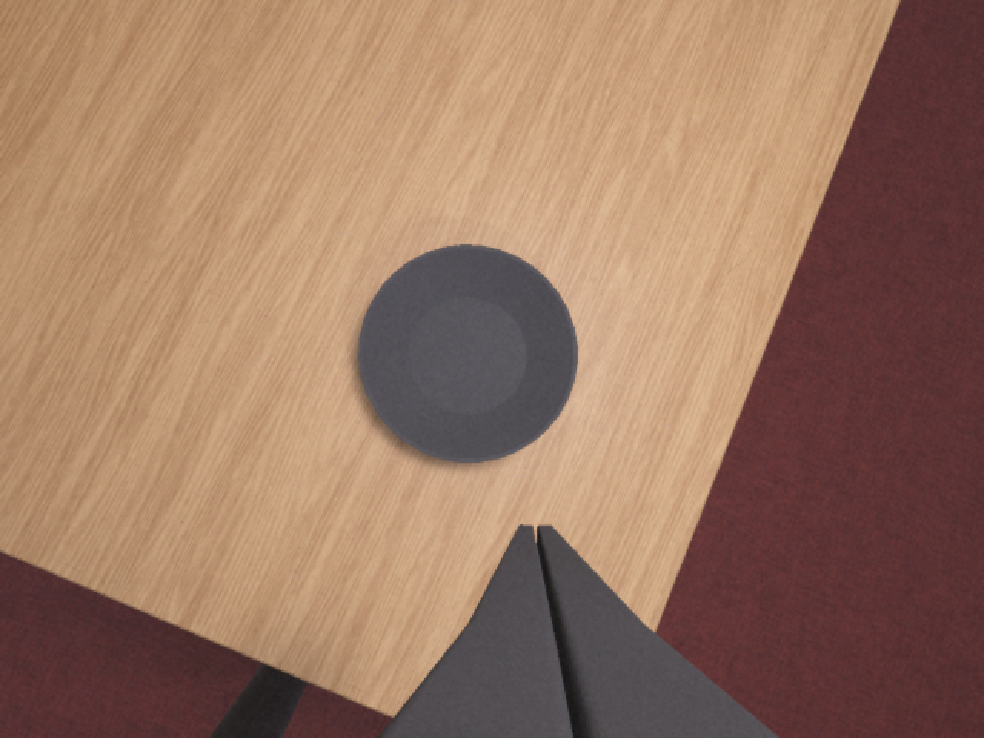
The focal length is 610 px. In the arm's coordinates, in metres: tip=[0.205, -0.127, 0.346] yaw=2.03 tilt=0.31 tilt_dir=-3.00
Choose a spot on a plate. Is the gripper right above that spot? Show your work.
Plate: pixel (468, 354)
Spot straight below the gripper: (461, 464)
Offset right in the picture ≈ 0.003 m
Offset up in the picture ≈ 0.079 m
Picture right, in the arm's axes = (cos(yaw), sin(yaw)) = (cos(2.03), sin(2.03)) = (-0.443, 0.896)
Picture up, in the arm's axes = (-sin(yaw), cos(yaw)) = (-0.896, -0.443)
Move = offset right * picture right + offset up * picture up = 0.003 * (-0.443, 0.896) + 0.079 * (-0.896, -0.443) = (-0.072, -0.032) m
Goal = tip + move = (0.205, -0.127) + (-0.072, -0.032) = (0.133, -0.159) m
Distance to move = sqrt((-0.072)^2 + (-0.032)^2) = 0.079 m
Lined up (within 0.02 m)? 0.079 >= 0.02, so no
